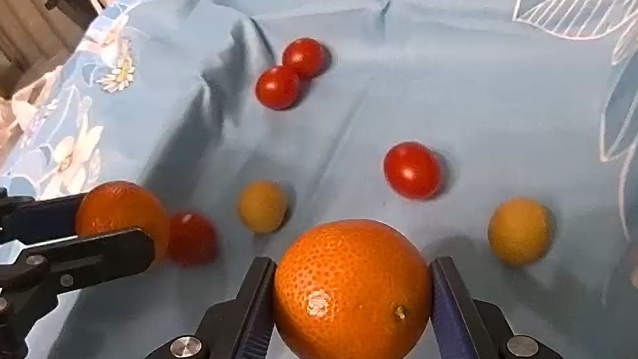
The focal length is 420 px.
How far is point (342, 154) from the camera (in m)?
0.23
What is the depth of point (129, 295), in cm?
19.9
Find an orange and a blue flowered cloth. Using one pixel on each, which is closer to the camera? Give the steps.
Orange: at (351, 283), depth ≈ 9.7 cm
Blue flowered cloth: at (574, 31), depth ≈ 21.5 cm
Depths: 9.7 < 21.5
Answer: orange
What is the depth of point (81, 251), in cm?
12.1
